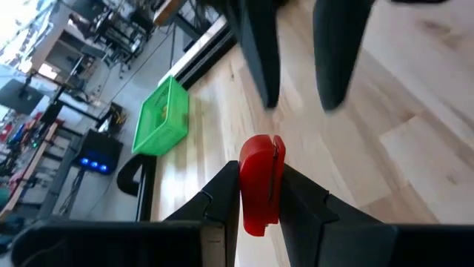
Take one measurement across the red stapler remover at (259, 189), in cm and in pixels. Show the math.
Actual size ≈ 4.2 cm
Endpoints: (255, 236), (264, 134)
Size in pixels = √((264 - 255)² + (236 - 134)²) = 102 px
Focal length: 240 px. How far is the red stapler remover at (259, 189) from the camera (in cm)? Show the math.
Distance = focal length · actual size / size in pixels = 240 · 4.2 / 102 = 9.9 cm
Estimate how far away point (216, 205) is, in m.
0.07
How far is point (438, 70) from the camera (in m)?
0.20
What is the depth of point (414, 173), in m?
0.18
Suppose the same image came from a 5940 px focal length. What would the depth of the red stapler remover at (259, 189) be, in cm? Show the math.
Distance = focal length · actual size / size in pixels = 5940 · 4.2 / 102 = 244.6 cm
